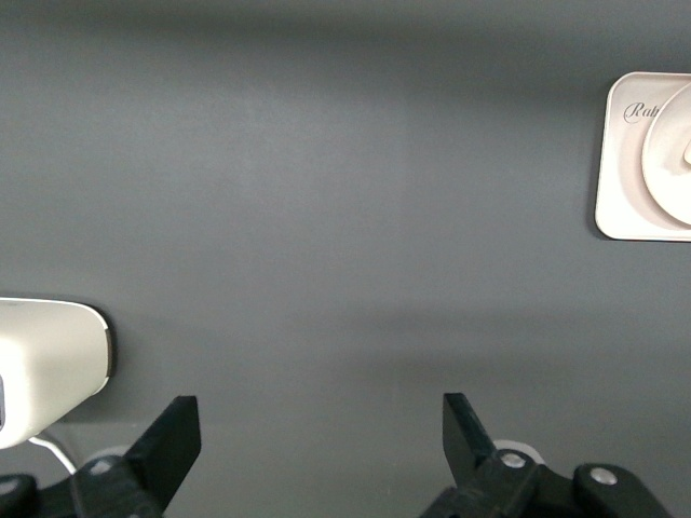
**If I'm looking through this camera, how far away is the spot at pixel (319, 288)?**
591 mm

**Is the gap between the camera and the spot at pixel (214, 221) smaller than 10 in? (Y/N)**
N

